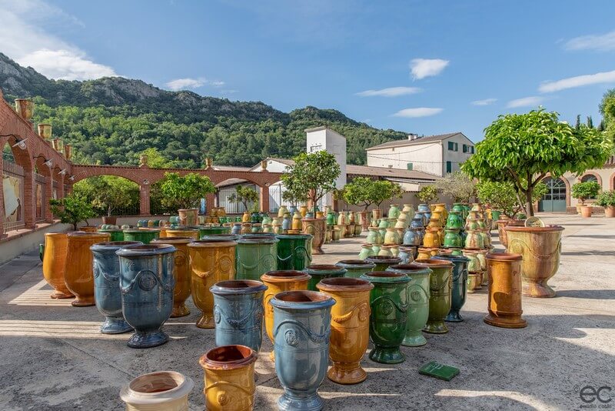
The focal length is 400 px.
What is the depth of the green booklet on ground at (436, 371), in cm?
350.5
